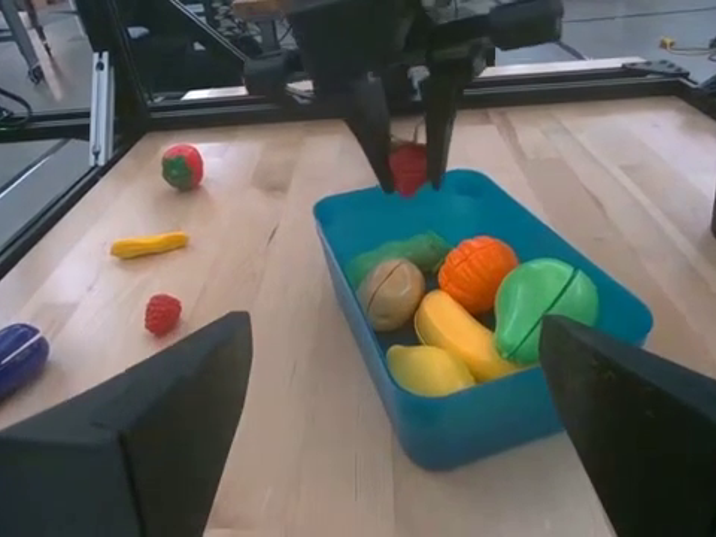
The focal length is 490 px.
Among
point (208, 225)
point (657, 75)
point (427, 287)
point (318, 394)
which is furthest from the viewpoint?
point (657, 75)

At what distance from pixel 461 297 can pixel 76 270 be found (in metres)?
0.333

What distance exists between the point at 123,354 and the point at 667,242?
420mm

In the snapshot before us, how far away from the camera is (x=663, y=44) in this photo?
386.2 centimetres

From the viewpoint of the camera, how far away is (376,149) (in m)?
0.309

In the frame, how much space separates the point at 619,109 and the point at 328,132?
1.238 ft

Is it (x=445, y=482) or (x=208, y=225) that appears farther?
(x=208, y=225)

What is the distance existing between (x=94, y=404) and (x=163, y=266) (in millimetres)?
378

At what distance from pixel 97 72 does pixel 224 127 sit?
0.175 meters

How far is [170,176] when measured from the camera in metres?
0.515

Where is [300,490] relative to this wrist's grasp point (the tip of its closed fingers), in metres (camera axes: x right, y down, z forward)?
(-0.038, 0.093, 0.135)

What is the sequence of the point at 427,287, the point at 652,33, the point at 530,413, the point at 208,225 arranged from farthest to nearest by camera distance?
the point at 652,33
the point at 208,225
the point at 427,287
the point at 530,413

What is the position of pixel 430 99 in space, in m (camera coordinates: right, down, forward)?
(0.042, -0.098, 0.283)

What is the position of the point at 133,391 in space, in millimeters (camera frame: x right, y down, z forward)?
(-31, 17, 67)

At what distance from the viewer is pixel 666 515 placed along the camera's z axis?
73 mm

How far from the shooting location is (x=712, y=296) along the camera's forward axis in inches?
13.17

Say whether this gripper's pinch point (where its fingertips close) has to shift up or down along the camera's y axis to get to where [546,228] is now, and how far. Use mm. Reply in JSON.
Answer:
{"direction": "up", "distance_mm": 42}

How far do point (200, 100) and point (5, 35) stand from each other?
4415 millimetres

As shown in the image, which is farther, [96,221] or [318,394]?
[96,221]

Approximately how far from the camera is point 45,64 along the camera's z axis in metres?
3.908

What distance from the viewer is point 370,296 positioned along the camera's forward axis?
11.88 inches

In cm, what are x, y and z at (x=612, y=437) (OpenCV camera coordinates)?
(4.4, 2.9, 8.4)

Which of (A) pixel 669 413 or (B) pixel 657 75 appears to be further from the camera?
(B) pixel 657 75

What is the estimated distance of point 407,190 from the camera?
1.045 ft

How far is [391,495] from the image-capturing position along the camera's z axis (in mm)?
238

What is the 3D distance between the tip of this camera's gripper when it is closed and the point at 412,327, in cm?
21.5

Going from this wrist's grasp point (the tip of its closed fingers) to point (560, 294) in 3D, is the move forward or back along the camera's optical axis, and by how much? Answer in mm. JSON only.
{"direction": "forward", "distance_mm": 138}
